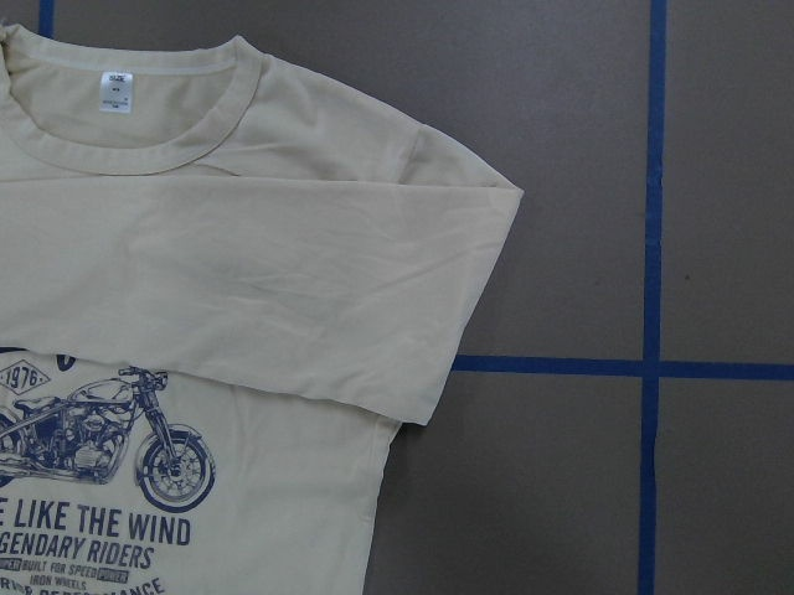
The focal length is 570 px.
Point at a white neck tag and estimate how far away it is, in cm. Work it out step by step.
Location: (117, 83)
Endpoints: (115, 111), (117, 72)
Span in pixels = √((117 − 115)² + (111 − 72)²) = 39 px
Real span ≈ 2.6 cm
Depth = focal length × real span ÷ span in pixels = 570 × 2.6 ÷ 39 = 38.0 cm
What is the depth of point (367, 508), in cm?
35.3
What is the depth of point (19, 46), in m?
0.378
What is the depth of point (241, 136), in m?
0.368
